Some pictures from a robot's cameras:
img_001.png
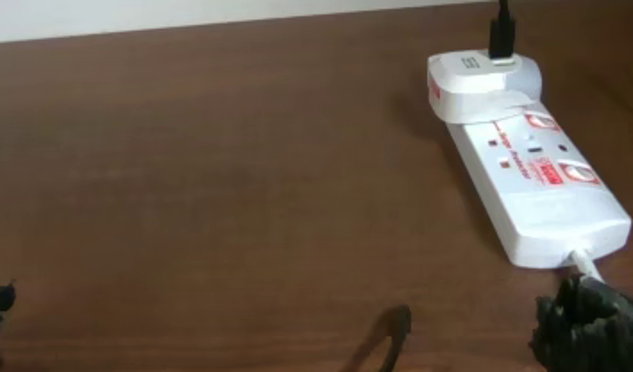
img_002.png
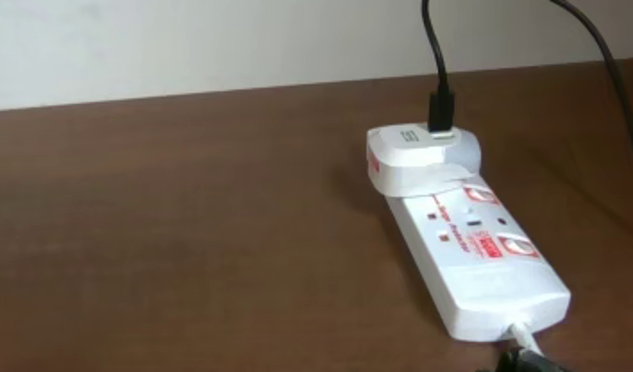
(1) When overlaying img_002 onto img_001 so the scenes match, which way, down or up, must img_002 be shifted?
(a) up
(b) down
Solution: (a) up
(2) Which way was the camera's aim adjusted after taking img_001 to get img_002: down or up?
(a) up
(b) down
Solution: (a) up
